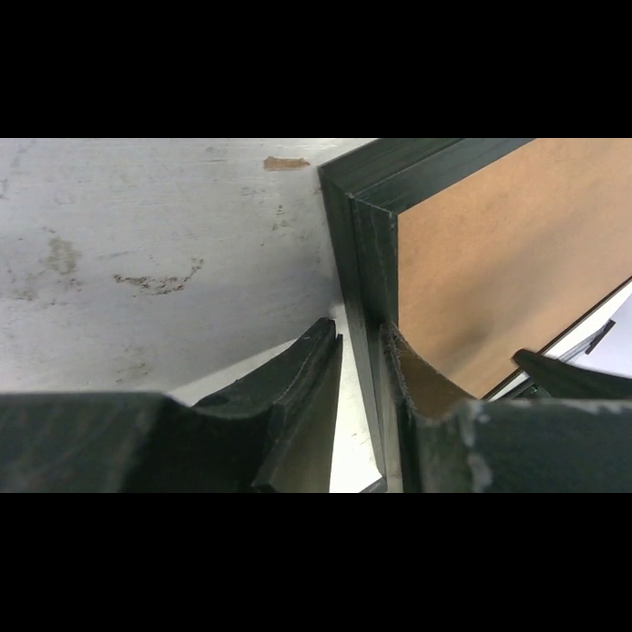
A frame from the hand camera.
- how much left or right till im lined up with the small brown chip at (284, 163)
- 16 millimeters to the left
